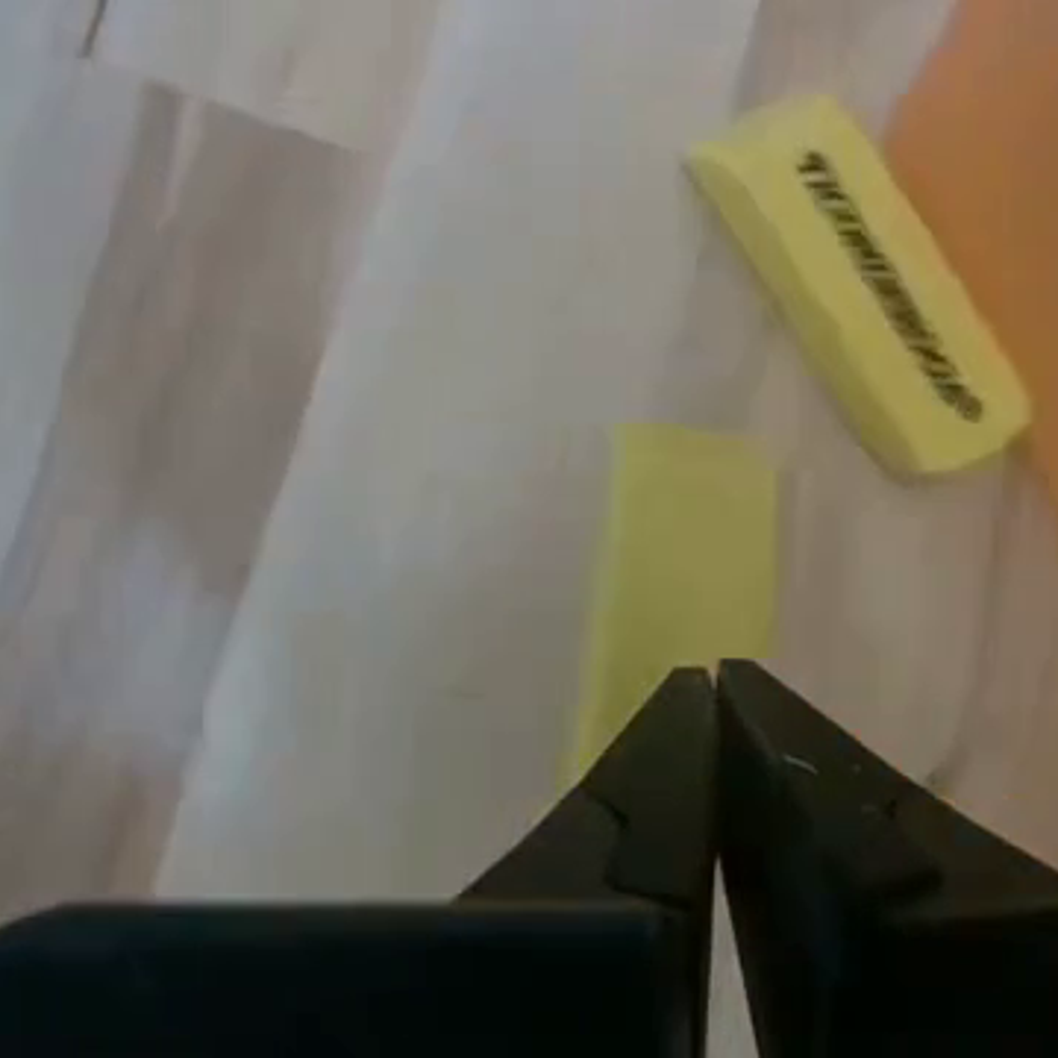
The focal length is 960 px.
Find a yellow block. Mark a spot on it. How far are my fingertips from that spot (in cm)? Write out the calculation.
Where the fingertips would meet: pixel (720, 705), depth: about 11.0 cm
Yellow block: pixel (792, 177), depth: about 12.9 cm
Forward = object depth - fingertip depth = 12.9 - 11.0 = 1.9 cm
Right of the fingertips: about 1.2 cm
Down from the fingertips: about -6.8 cm
Total distance = sqrt(forward^2 + right^2 + down^2) = sqrt(1.9^2 + 1.2^2 + (-6.8)^2) = 7.2 cm
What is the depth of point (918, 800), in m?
0.07
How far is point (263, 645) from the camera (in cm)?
11.4
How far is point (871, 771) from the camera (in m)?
0.08
